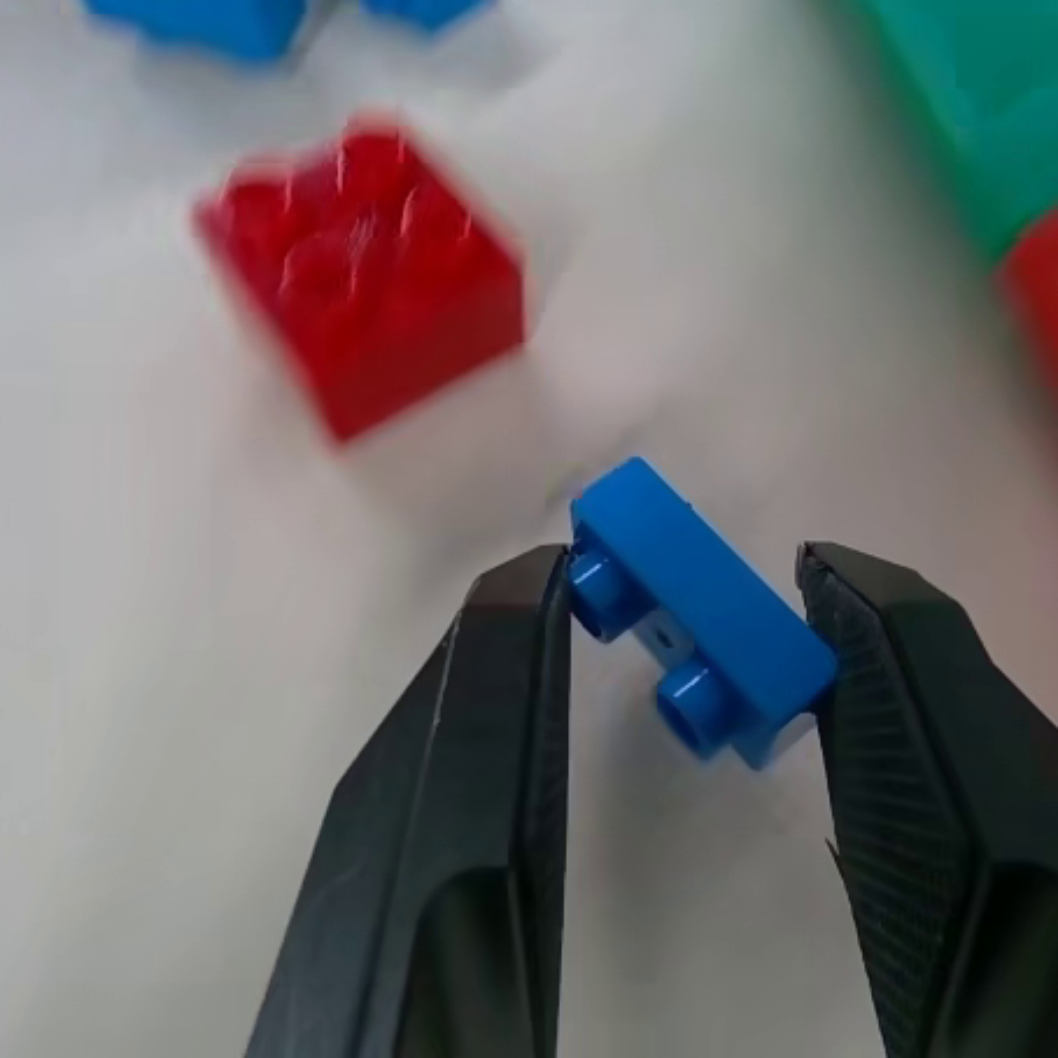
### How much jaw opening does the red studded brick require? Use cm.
2.9 cm.

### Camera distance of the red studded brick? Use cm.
11.3 cm.

